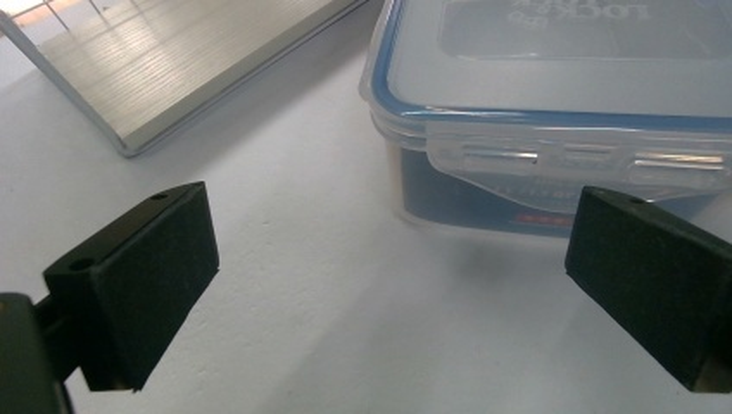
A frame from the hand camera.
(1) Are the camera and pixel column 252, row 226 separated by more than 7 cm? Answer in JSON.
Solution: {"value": true}
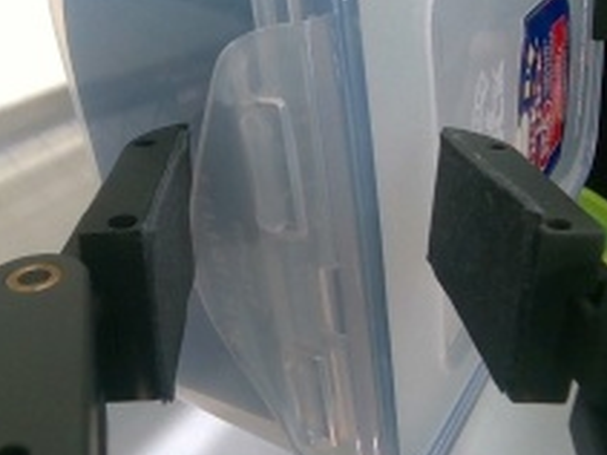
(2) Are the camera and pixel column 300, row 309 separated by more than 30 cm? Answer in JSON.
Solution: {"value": false}
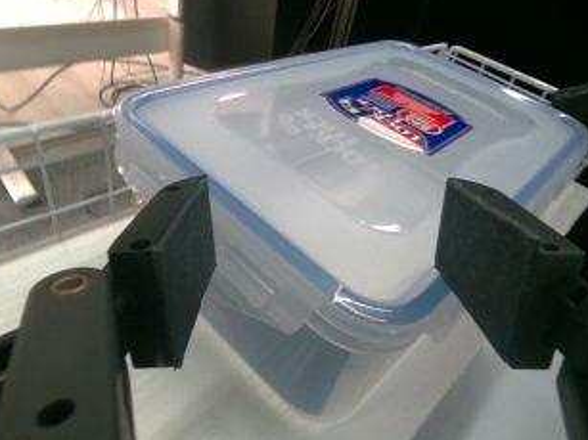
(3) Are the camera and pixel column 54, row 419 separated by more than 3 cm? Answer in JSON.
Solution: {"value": true}
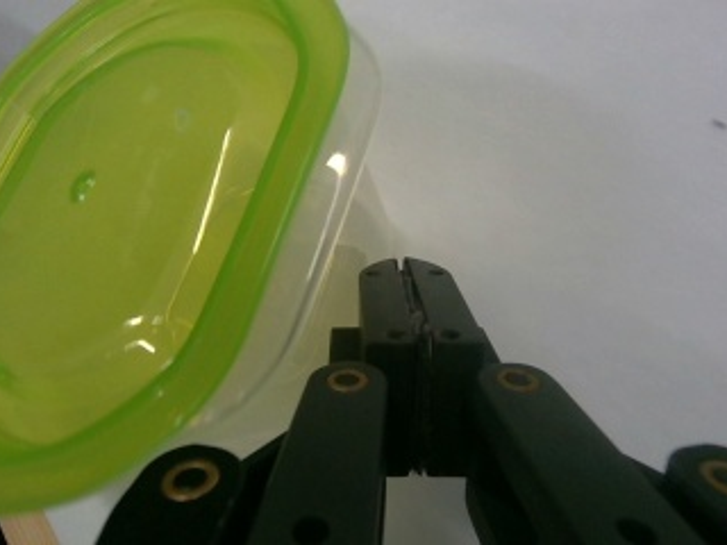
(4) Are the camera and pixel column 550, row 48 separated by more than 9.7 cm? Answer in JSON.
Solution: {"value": true}
